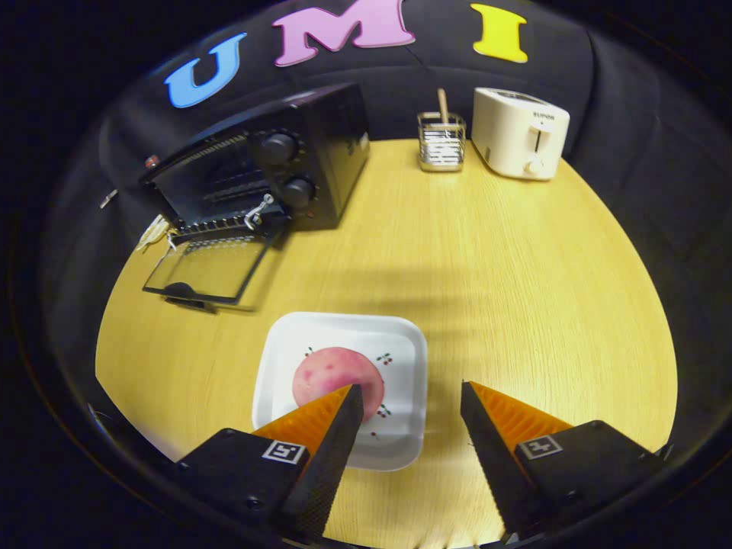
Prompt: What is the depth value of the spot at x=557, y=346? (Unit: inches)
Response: 6.9 in

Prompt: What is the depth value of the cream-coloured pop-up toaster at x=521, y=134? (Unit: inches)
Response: 10.1 in

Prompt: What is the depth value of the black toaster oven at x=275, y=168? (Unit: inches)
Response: 9.6 in

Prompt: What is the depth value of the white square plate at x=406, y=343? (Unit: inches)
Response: 8.6 in

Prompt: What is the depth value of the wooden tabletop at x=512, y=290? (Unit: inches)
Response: 8.7 in

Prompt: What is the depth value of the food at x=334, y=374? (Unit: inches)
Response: 8.2 in

